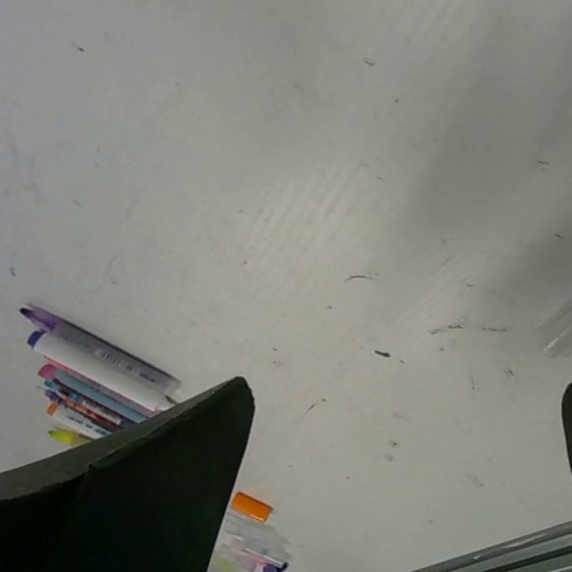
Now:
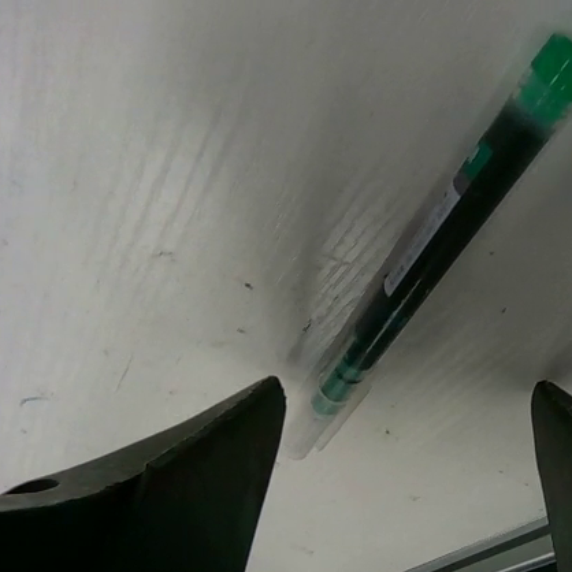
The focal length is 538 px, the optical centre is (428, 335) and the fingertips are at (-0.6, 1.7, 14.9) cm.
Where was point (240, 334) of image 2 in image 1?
[556, 238]
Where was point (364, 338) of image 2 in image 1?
out of view
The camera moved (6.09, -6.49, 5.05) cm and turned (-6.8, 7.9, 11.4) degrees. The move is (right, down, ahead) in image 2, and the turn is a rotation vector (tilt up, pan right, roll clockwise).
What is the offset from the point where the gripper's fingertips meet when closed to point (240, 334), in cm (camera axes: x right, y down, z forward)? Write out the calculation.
In image 1: (556, 238)
Lens distortion: small
With the camera's turn undone = (556, 238) rotated by (6.8, -7.9, -11.4) degrees = (455, 157)
Parallax in x = 455 - 240 = 215 px
Pixels from centre = 455 - 428 = 27 px
Depth = (focal length · move right - pixels from centre · move ahead) / parallax = (538 · 6.09 - 27 · 5.05) / 215 = (3276.42 - 136.35) / 215 = 3140.07 / 215 = 14.6 cm
Right of the camera = (x - centre x) · depth / focal length = (240 - 428) · 14.6 / 538 = -5.1 cm
Down from the camera = (y - centre y) · depth / focal length = (334 - 335) · 14.6 / 538 = 0.0 cm
From the fingertips = (right, down, depth) - fingertips = (-5.1, 0.0, 14.6) - (-0.6, 1.7, 14.9) = (-4.5, -1.7, -0.3) cm
Would closing now pinch that exact spot? maybe
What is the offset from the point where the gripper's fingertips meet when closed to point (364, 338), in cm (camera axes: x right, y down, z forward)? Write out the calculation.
In image 1: out of view, so can't triangulate
Estimated depth ≈ 13.3 cm
Right of the camera = (x - centre x) · depth / focal length = (364 - 428) · 13.3 / 538 = -1.6 cm
Down from the camera = (y - centre y) · depth / focal length = (338 - 335) · 13.3 / 538 = 0.1 cm
From the fingertips = (right, down, depth) - fingertips = (-1.6, 0.1, 13.3) - (-0.6, 1.7, 14.9) = (-1.0, -1.6, -1.6) cm
Would closing now pinch that exact spot? no
